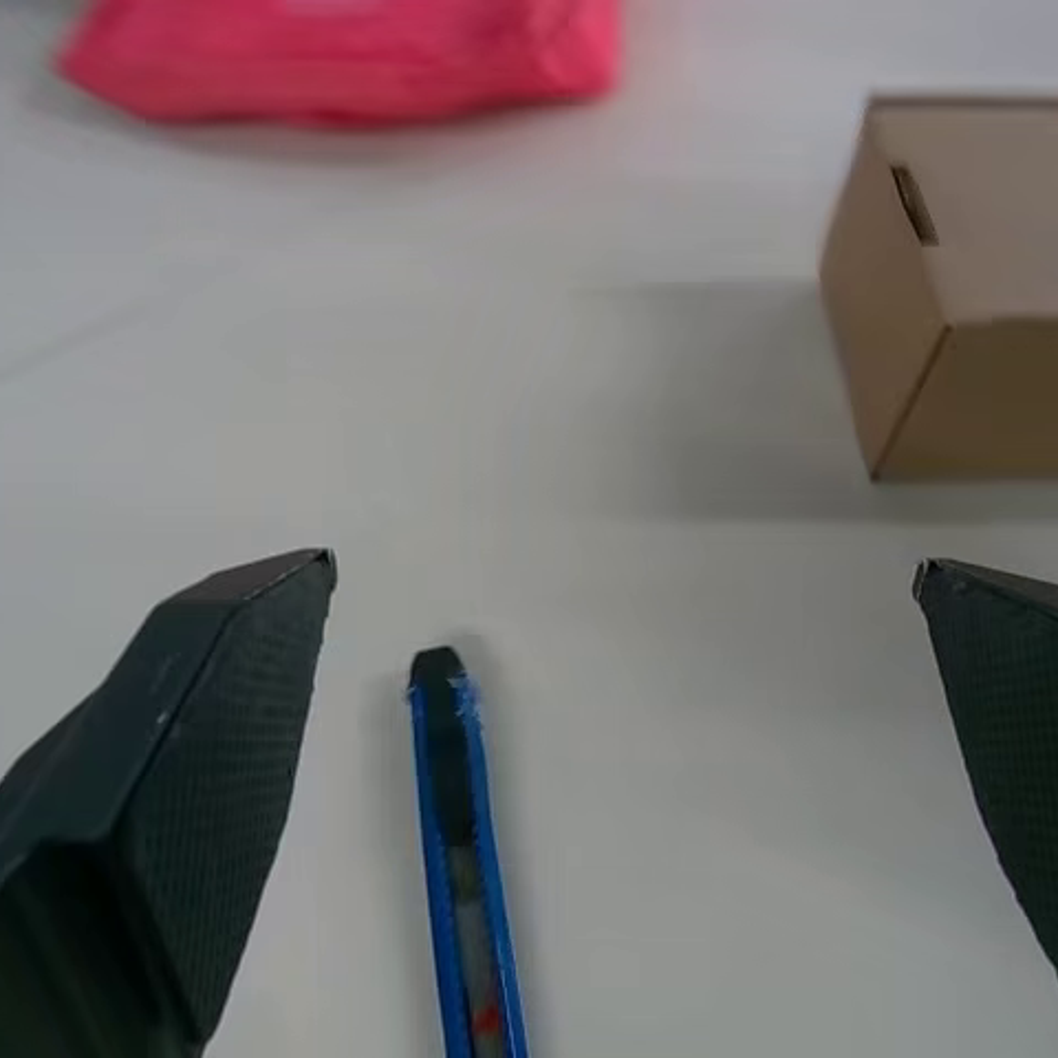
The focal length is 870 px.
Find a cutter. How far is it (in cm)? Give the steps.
Pixel: (463, 858)
Edges: (424, 860), (496, 850)
Span in pixels = √((496 − 424)² + (860 − 850)²) = 73 px
Real span ≈ 1.5 cm
Depth = focal length × real span / span in pixels = 870 × 1.5 / 73 = 17.9 cm
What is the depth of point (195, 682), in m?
0.066
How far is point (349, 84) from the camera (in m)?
0.327
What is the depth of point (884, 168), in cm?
22.7
